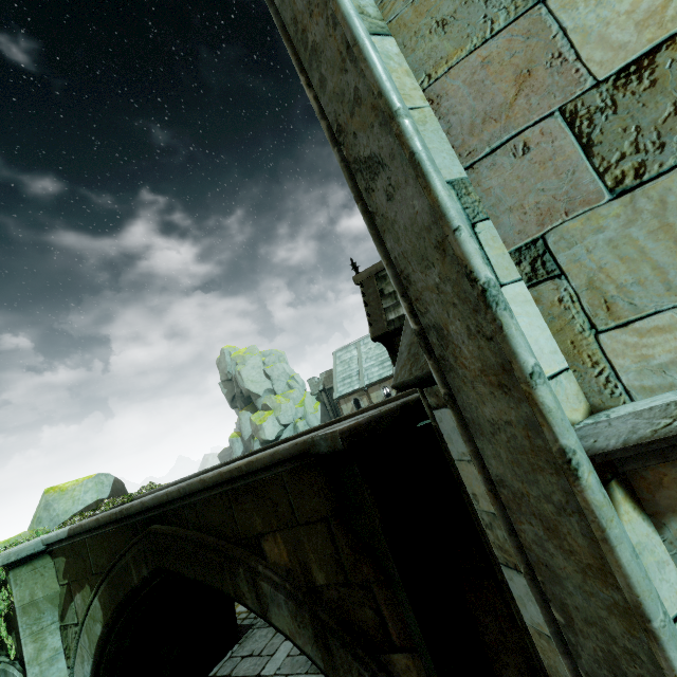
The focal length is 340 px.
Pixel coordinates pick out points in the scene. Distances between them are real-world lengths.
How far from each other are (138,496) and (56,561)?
4045 mm

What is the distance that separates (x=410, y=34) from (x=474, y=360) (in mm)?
1663

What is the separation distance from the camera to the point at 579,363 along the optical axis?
4.56ft

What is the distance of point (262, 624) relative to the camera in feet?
34.4

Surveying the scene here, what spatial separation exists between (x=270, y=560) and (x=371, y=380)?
33.8 meters

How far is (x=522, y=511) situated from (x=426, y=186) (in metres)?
1.50

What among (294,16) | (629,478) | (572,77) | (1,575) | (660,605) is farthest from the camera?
(1,575)

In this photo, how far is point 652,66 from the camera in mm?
1297

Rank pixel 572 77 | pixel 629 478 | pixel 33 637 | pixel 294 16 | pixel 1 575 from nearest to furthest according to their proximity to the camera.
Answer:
pixel 629 478, pixel 572 77, pixel 294 16, pixel 33 637, pixel 1 575

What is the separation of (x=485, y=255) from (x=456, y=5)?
1.24m

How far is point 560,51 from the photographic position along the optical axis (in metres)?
1.43

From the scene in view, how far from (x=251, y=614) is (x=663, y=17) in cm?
1520

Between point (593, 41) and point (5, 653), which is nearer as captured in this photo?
point (593, 41)

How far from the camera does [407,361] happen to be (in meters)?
3.61

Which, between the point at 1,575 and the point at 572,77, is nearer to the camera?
the point at 572,77

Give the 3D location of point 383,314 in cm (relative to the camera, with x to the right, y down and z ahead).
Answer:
(177, -94, 1333)

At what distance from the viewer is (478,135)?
1.57m

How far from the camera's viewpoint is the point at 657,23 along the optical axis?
1291mm

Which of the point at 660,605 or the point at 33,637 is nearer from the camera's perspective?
the point at 660,605

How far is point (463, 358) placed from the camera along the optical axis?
1589 millimetres

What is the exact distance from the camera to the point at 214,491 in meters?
5.50

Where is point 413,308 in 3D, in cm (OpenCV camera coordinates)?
(40, -16, 183)

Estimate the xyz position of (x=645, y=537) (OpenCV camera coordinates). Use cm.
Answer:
(114, 74, 126)
